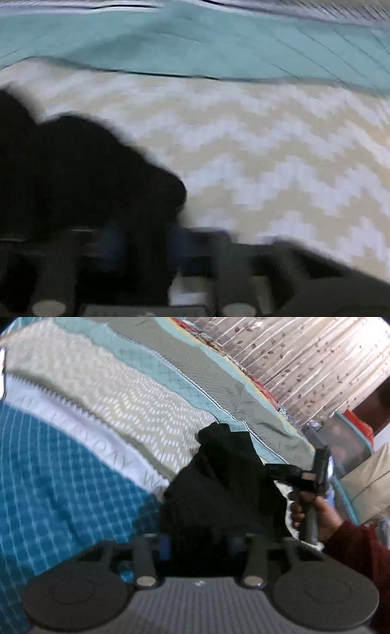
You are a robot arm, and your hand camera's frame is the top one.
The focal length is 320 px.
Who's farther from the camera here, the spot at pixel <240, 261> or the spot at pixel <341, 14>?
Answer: The farther one is the spot at pixel <341, 14>.
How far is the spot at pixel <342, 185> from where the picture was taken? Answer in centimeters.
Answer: Somewhere near 15.0 cm.
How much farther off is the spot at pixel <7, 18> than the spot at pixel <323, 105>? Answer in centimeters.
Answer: Just about 8.8 cm.
